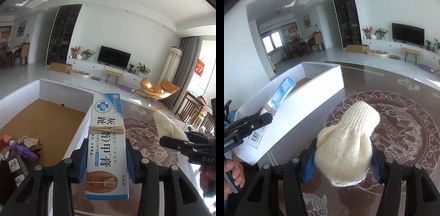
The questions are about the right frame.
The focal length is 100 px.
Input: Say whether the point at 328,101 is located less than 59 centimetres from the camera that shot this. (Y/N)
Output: Y.
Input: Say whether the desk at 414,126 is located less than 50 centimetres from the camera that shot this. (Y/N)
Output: Y.
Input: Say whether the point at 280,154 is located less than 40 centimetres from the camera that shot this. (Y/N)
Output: Y.
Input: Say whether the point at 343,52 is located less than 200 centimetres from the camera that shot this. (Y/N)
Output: N.
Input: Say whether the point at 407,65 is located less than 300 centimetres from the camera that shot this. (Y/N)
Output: Y.
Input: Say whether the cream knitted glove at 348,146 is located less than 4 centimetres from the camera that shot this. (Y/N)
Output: N.
